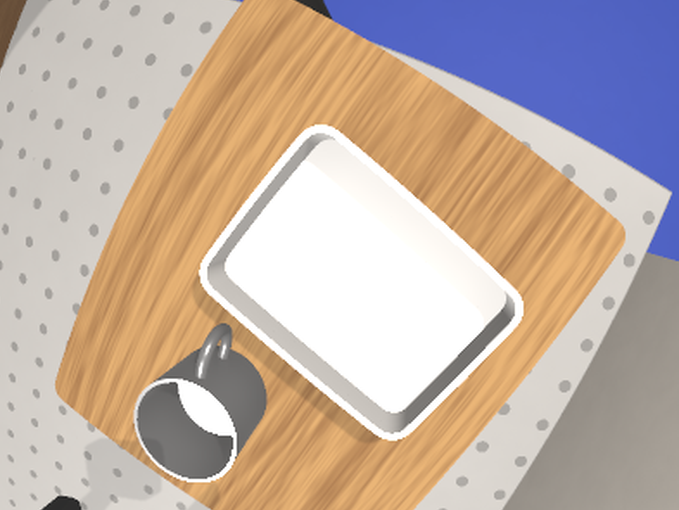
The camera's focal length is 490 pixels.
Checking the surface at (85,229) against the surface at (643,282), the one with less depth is the surface at (85,229).
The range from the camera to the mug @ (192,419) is 43.5 centimeters.
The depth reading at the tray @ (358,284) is 39.6 centimeters.
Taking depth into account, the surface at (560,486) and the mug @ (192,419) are 75.0 centimeters apart.
